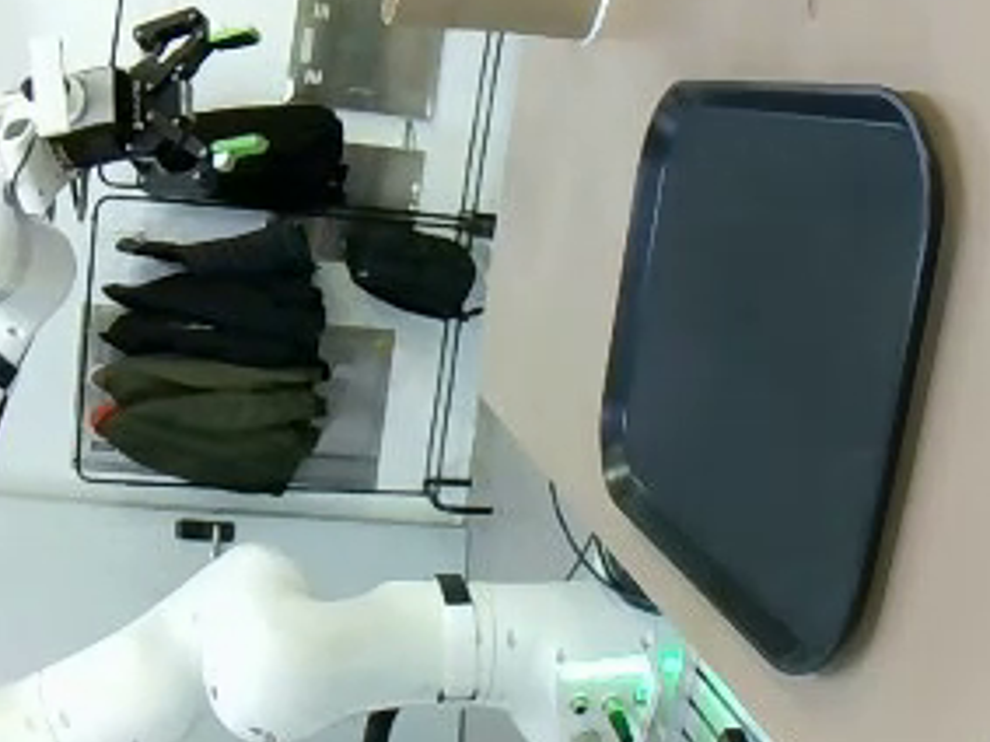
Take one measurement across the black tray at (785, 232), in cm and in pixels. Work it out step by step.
Real size: about 26.6 cm
Edge pixels: (721, 609), (809, 85)
Size in the image = sqrt((809 - 721)^2 + (609 - 85)^2) = 531 px
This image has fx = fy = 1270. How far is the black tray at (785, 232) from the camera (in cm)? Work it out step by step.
Depth = focal length * real size / size in the image = 1270 * 26.6 / 531 = 63.6 cm
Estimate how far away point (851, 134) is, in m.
0.56
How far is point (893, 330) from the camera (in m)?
0.52
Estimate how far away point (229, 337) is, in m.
4.03
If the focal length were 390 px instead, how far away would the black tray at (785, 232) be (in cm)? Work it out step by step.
Depth = focal length * real size / size in the image = 390 * 26.6 / 531 = 19.5 cm
